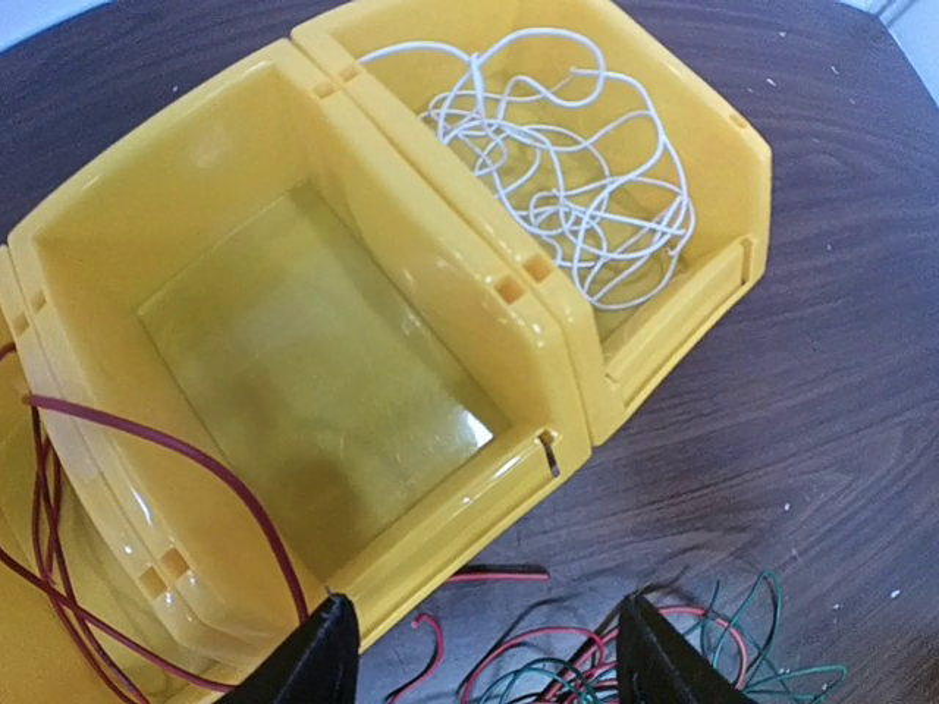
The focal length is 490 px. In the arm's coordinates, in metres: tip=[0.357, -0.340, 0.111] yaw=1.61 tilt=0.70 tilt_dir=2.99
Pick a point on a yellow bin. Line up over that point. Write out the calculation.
Yellow bin: pixel (624, 351)
Going straight down, the gripper lands at: (457, 575)
Error right in the image ≈ 0.055 m
Error up in the image ≈ 0.075 m
Image right, in the arm's axes = (cos(yaw), sin(yaw)) = (cos(1.61), sin(1.61)) = (-0.039, 0.999)
Image up, in the arm's axes = (-sin(yaw), cos(yaw)) = (-0.999, -0.039)
Move = error right * image right + error up * image up = 0.055 * (-0.039, 0.999) + 0.075 * (-0.999, -0.039) = (-0.077, 0.052) m
Goal = tip + move = (0.357, -0.340) + (-0.077, 0.052) = (0.280, -0.288) m
Distance to move = sqrt((-0.077)^2 + 0.052^2) = 0.093 m
Lined up before the move (within 0.02 m)? 0.093 >= 0.02, so no
